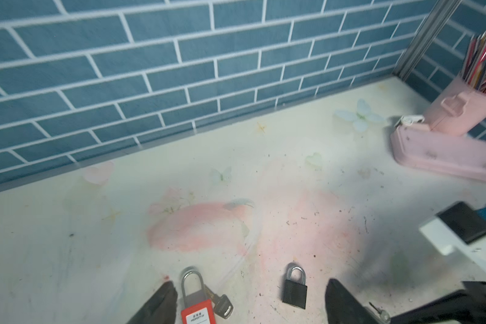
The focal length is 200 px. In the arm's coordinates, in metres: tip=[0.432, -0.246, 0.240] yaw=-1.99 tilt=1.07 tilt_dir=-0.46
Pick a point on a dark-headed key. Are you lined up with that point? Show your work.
Dark-headed key: at (222, 306)
Where the gripper would land if lowered vertically: (234, 313)
Offset right in the picture ≈ -0.017 m
Offset up in the picture ≈ 0.008 m
Picture right, in the arm's axes = (cos(yaw), sin(yaw)) = (cos(-1.99), sin(-1.99)) = (-0.407, -0.913)
Picture up, in the arm's axes = (-sin(yaw), cos(yaw)) = (0.913, -0.407)
Move = offset right × picture right + offset up × picture up = -0.017 × (-0.407, -0.913) + 0.008 × (0.913, -0.407) = (0.014, 0.012) m
Goal = tip + move = (0.432, -0.246) + (0.014, 0.012) = (0.446, -0.234) m
Length of the move = √(0.014² + 0.012²) = 0.018 m
Lined up (within 0.02 m)? 0.018 < 0.02, so yes
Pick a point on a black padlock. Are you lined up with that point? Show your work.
Black padlock: at (294, 290)
Where the gripper would land if lowered vertically: (234, 313)
Offset right in the picture ≈ 0.084 m
Offset up in the picture ≈ 0.025 m
Picture right, in the arm's axes = (cos(yaw), sin(yaw)) = (cos(-1.99), sin(-1.99)) = (-0.407, -0.913)
Picture up, in the arm's axes = (-sin(yaw), cos(yaw)) = (0.913, -0.407)
Move = offset right × picture right + offset up × picture up = 0.084 × (-0.407, -0.913) + 0.025 × (0.913, -0.407) = (-0.011, -0.087) m
Goal = tip + move = (0.432, -0.246) + (-0.011, -0.087) = (0.421, -0.333) m
Length of the move = √((-0.011)² + (-0.087)²) = 0.088 m
Lined up (within 0.02 m)? 0.088 ≥ 0.02, so no
